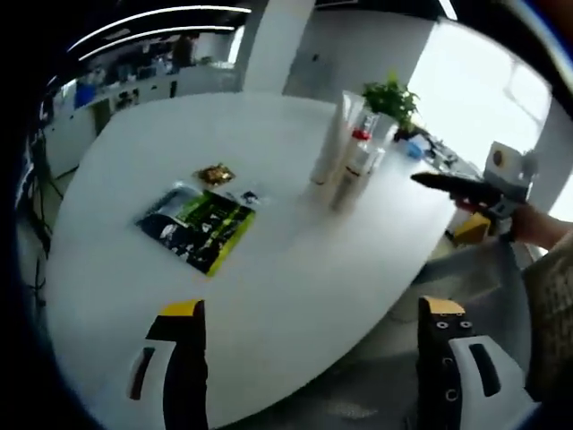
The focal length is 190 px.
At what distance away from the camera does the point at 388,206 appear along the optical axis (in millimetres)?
394

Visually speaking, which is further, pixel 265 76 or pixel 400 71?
pixel 265 76

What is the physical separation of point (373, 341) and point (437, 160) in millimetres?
1219

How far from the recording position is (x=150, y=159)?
286 millimetres

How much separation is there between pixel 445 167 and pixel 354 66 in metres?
2.062

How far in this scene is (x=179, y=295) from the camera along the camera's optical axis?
0.516 feet

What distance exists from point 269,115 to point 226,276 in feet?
2.086

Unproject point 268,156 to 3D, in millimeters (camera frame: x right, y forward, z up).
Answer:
(-81, 395, 141)

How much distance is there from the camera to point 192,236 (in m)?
0.209

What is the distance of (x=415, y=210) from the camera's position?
1.411ft

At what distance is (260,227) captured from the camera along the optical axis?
254mm

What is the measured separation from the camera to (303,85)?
103.66 inches

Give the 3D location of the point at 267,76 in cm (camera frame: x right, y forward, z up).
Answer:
(-55.1, 212.6, 207.7)

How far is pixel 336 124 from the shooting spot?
0.237 m

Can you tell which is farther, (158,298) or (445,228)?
(445,228)

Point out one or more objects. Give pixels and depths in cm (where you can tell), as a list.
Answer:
- small clear sachet (246, 197)
- green-and-black packet (199, 228): 21.8 cm
- gold sachet (215, 173): 30.6 cm
- potted plant (394, 94): 76.3 cm

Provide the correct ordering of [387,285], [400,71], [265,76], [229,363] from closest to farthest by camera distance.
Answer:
[229,363] < [387,285] < [400,71] < [265,76]

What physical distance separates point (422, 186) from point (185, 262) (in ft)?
2.274
